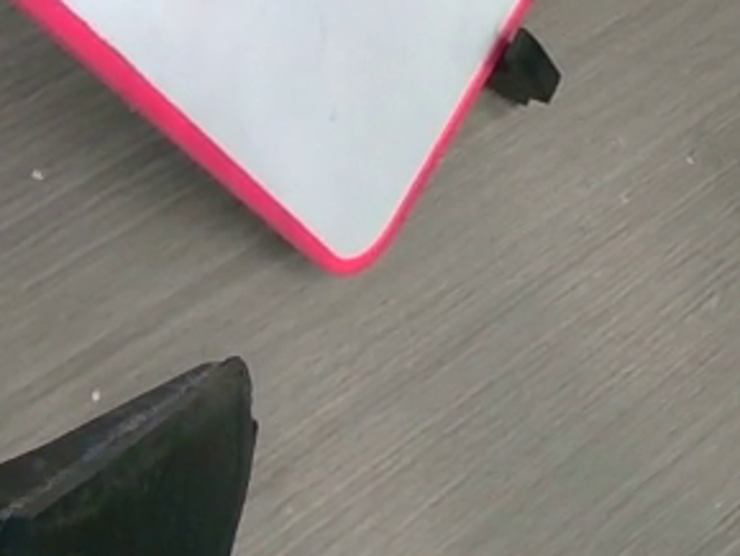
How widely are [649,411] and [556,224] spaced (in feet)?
0.274

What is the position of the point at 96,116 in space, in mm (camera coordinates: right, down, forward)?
(-87, -53, 386)

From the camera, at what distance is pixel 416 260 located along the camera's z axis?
0.409 m

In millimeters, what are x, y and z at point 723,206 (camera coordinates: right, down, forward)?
(146, -30, 441)

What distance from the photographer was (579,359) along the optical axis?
1.391 feet

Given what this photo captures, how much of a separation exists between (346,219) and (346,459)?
3.62 inches

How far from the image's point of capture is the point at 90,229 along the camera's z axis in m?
0.384

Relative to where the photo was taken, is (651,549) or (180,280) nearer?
(180,280)

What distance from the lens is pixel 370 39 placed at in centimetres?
33.3

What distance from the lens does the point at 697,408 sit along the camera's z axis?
1.429 ft

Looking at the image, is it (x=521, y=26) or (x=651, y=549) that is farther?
(x=651, y=549)

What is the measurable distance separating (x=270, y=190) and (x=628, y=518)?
0.662 ft

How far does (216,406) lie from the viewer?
141 mm

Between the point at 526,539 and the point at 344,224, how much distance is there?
0.144 m

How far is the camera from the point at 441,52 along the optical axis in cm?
36.7

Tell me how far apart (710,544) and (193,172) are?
0.809 feet

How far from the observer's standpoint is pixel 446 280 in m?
0.412

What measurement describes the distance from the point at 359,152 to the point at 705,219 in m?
0.165

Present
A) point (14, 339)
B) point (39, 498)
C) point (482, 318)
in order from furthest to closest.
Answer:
point (482, 318) > point (14, 339) > point (39, 498)

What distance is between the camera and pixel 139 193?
388mm

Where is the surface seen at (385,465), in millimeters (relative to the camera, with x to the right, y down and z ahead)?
(7, 67, 404)

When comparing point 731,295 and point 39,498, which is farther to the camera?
point 731,295

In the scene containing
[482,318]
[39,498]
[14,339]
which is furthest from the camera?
[482,318]
